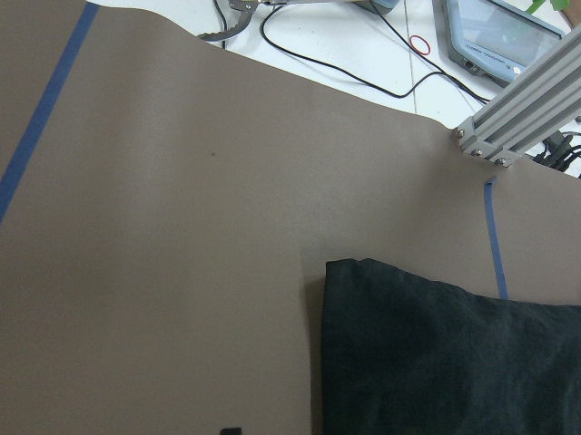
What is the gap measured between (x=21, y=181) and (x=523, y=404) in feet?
1.320

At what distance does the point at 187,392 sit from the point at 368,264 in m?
0.164

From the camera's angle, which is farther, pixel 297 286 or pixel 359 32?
pixel 359 32

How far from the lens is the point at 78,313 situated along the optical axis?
0.248 meters

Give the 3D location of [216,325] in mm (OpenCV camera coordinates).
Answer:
(-48, 69, 275)

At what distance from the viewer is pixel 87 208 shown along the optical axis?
0.276 metres

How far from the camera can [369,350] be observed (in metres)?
0.301

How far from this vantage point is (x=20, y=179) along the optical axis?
26.8 cm

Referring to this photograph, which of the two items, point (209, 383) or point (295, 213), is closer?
point (209, 383)

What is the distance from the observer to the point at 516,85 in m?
0.387

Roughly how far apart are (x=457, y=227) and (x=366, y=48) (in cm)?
36.8

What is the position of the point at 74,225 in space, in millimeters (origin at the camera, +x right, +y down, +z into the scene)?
(-138, 3, 269)

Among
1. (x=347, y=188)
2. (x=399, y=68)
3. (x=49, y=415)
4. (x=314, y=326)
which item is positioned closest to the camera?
(x=49, y=415)

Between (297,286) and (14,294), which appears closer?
(14,294)

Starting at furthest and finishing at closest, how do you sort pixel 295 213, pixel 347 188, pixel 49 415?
pixel 347 188 → pixel 295 213 → pixel 49 415

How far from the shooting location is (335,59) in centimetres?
60.8

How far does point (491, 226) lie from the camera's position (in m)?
0.416

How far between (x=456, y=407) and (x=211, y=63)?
0.341 meters

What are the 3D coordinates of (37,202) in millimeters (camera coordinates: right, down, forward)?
(-160, -11, 266)

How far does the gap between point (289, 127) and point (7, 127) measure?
0.689ft

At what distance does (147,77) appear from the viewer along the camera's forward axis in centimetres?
33.9

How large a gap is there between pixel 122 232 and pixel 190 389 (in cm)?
10.9

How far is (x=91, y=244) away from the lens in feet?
0.879
